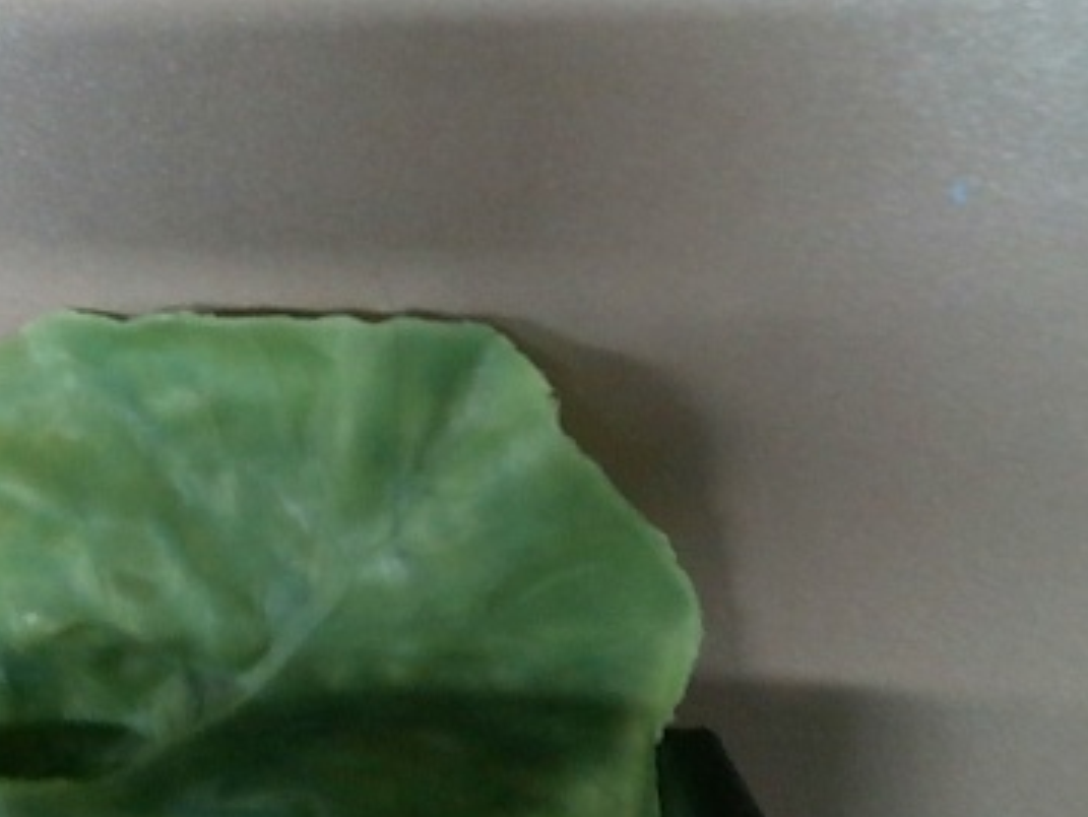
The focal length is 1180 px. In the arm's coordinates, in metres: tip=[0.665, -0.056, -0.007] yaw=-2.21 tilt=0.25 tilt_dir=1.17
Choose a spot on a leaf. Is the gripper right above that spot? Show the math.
Leaf: at (291, 699)
Going straight down, the gripper lands at: (310, 748)
Offset right in the image ≈ -0.001 m
Offset up in the image ≈ 0.010 m
Image right, in the arm's axes = (cos(yaw), sin(yaw)) = (cos(-2.21), sin(-2.21)) = (-0.597, -0.803)
Image up, in the arm's axes = (-sin(yaw), cos(yaw)) = (0.803, -0.597)
Move = offset right · image right + offset up · image up = -0.001 · (-0.597, -0.803) + 0.010 · (0.803, -0.597) = (0.009, -0.005) m
New position = tip + move = (0.665, -0.056) + (0.009, -0.005) = (0.674, -0.061) m
Distance to move = √(0.009² + (-0.005)²) = 0.010 m
Lined up (within 0.02 m)? 0.010 < 0.02, so yes
